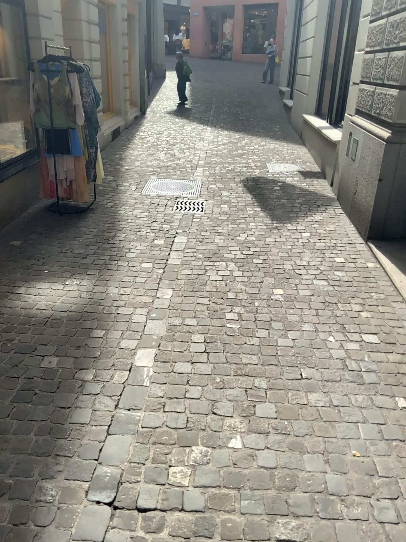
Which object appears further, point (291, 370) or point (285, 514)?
point (291, 370)

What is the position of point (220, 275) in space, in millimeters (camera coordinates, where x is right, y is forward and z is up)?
(146, 3686, -83)

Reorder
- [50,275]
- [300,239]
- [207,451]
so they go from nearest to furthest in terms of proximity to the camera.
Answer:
[207,451]
[50,275]
[300,239]

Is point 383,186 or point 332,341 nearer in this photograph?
point 332,341

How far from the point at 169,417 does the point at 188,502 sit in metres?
0.48

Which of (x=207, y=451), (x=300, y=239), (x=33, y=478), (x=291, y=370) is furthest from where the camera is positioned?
(x=300, y=239)

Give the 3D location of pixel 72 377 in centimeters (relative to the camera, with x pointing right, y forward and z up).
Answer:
(-70, 241, -60)

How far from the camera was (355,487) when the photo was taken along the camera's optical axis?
5.89ft

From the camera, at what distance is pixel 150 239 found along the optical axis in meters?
4.38

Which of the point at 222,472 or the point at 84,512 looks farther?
the point at 222,472

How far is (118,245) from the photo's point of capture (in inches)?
165

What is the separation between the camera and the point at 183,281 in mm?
3551

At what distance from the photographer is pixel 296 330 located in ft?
9.62

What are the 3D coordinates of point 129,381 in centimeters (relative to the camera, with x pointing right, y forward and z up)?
(-39, 240, -62)

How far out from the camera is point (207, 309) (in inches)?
124

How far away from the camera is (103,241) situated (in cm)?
428

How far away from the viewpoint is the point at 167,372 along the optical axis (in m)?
2.48

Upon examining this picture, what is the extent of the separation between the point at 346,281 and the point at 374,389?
1.40 m

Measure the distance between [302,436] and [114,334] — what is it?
132cm

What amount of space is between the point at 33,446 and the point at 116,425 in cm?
36

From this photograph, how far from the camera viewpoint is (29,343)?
2.70 meters

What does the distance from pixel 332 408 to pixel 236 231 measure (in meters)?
2.72

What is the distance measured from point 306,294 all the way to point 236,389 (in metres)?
1.30
